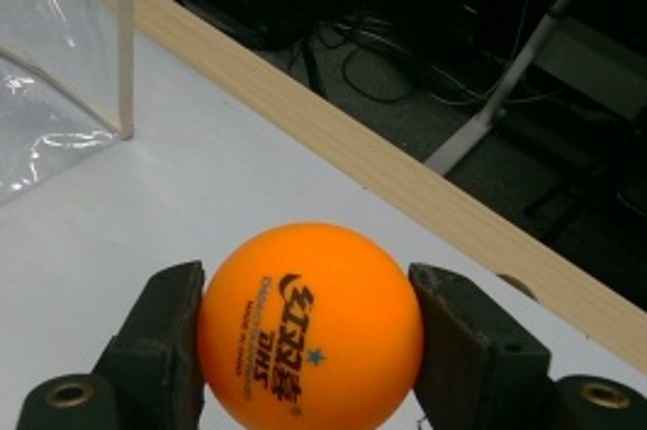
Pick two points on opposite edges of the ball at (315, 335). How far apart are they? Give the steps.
Actual span ≈ 3.3 cm
Endpoints: (198, 335), (422, 335)
Span in the image = 422 - 198 = 224 px
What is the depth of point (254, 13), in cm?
163.6
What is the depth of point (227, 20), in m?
1.687
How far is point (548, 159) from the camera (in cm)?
162.4
